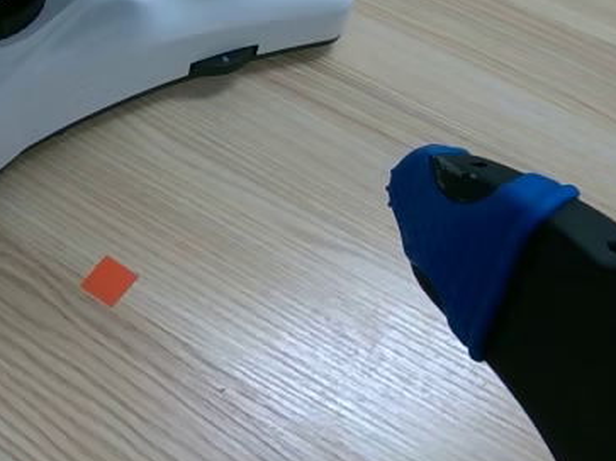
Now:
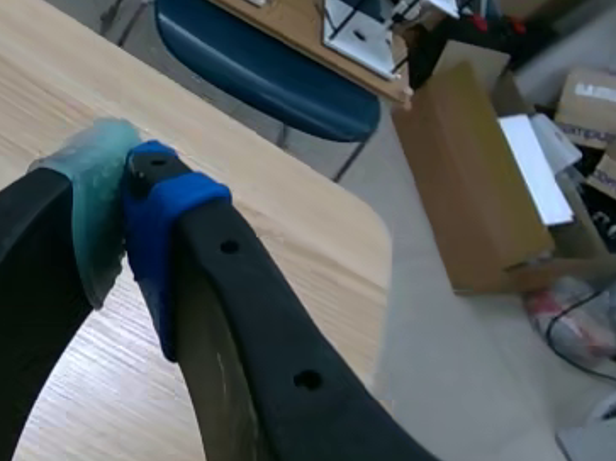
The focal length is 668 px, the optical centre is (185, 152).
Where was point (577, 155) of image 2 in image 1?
out of view
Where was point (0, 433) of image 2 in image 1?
on the gripper
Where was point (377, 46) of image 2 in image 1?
out of view
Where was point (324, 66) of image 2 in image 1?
out of view
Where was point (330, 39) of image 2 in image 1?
out of view
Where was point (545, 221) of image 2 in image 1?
out of view
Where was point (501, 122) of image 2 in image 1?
out of view
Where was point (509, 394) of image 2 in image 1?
out of view
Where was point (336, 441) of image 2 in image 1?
on the gripper
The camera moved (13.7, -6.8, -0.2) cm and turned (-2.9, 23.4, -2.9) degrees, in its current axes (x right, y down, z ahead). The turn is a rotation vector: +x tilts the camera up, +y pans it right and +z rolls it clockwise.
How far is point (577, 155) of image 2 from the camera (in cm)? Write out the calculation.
In image 1: out of view, so can't triangulate
Depth ≈ 163.1 cm
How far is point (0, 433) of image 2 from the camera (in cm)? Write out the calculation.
In image 1: it moves with the camera, so can't triangulate
Depth ≈ 9.1 cm
